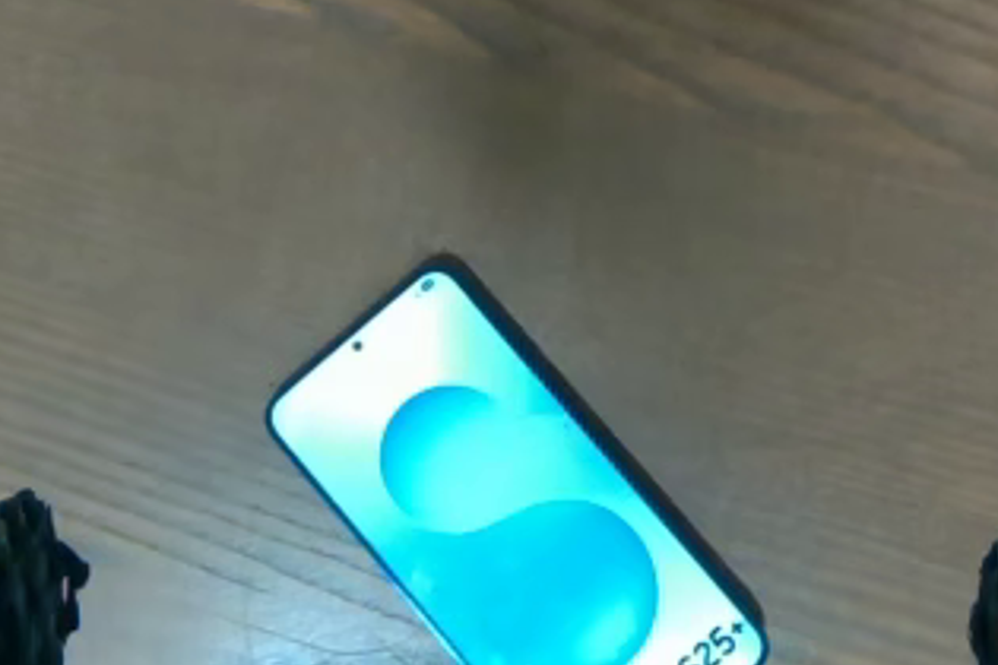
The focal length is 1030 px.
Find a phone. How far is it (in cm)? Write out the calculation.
Position in the image: (565, 584)
Endpoints: (421, 613), (620, 445)
Size in the image = sqrt((620 - 421)^2 + (613 - 445)^2) = 260 px
Real size: about 7.8 cm
Depth = focal length * real size / size in the image = 1030 * 7.8 / 260 = 30.9 cm
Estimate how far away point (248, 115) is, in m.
0.34
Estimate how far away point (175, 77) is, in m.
0.34
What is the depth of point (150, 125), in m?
0.34
